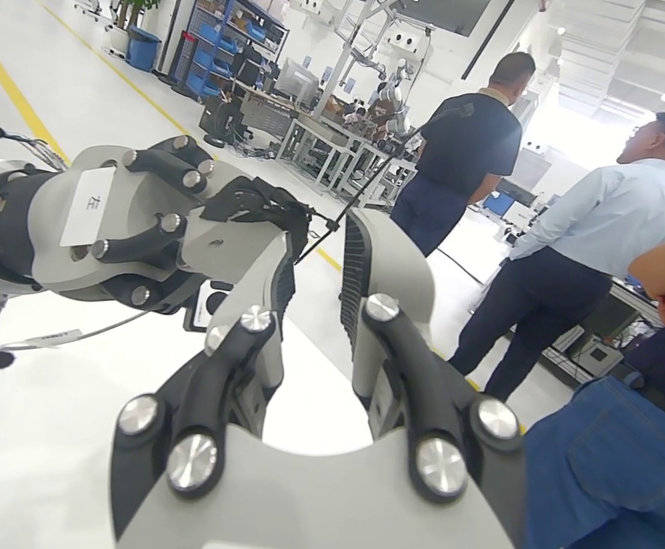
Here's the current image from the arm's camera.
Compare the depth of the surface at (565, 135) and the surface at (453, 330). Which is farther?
The surface at (565, 135).

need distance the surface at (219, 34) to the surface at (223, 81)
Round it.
Approximately 0.6 m.

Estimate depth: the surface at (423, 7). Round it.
Approximately 5.1 m.

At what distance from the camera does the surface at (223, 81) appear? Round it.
Approximately 4.2 m.

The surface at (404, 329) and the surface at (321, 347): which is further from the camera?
The surface at (321, 347).

